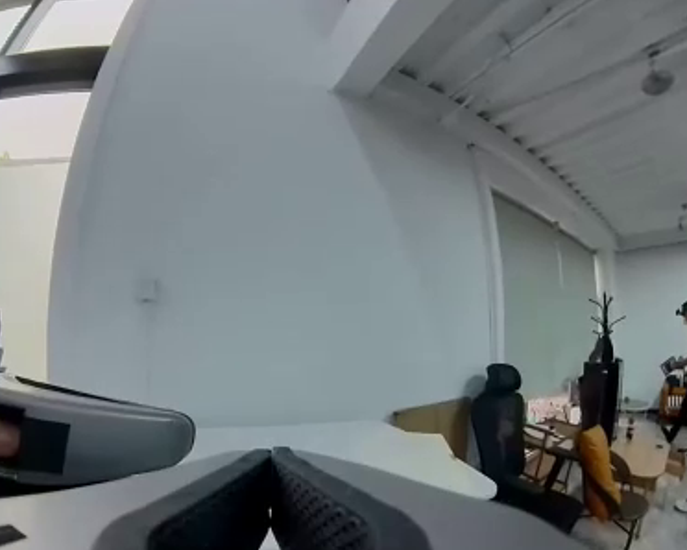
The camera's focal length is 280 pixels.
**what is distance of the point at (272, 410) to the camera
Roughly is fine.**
38 inches.

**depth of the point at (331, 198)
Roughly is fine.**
50 inches.

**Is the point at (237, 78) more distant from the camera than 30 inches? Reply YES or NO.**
YES.

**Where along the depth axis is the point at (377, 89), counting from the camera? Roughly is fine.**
58 inches.

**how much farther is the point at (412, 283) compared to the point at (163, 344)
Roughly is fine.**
25 inches.

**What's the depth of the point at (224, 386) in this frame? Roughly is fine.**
35 inches.

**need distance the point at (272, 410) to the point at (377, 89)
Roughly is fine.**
67 inches.

